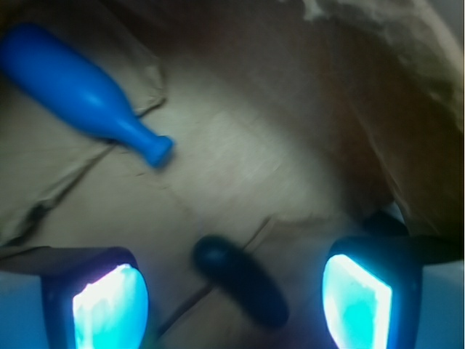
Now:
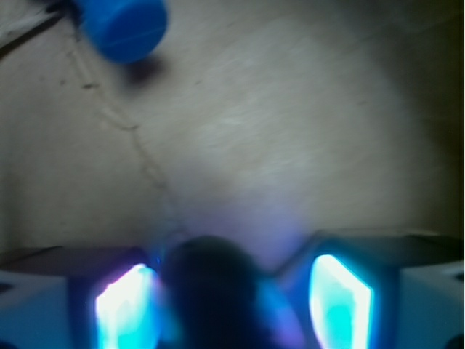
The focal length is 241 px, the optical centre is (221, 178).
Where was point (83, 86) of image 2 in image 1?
[136, 175]
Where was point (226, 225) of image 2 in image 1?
[224, 217]
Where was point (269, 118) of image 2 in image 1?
[228, 162]
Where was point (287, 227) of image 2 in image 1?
[253, 209]
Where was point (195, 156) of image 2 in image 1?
[200, 190]
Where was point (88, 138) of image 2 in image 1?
[147, 198]
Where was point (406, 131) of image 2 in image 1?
[295, 146]
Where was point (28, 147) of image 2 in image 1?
[120, 212]
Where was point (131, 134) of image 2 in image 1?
[167, 190]
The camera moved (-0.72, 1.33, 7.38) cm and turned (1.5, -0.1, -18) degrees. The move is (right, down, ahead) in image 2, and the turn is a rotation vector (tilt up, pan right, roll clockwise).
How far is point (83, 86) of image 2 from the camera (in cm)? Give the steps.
Match in image 1: (136, 175)
Lens distortion: too large to triangulate
Depth ≈ 6.7 cm
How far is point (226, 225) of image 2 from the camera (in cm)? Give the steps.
Match in image 1: (224, 217)
Lens distortion: small
With the camera's turn undone = (224, 217) rotated by (-1.5, 0.1, 18) degrees = (211, 222)
Parallax in x = 211 - 226 = -15 px
Pixels from centre = 211 - 221 = -10 px
Depth = (focal length × move right - pixels from centre × move ahead) / parallax = (241 × (-0.72) - (-10) × 7.38) / (-15) = (-173.52 - (-73.8)) / (-15) = -99.72 / (-15) = 6.6 cm
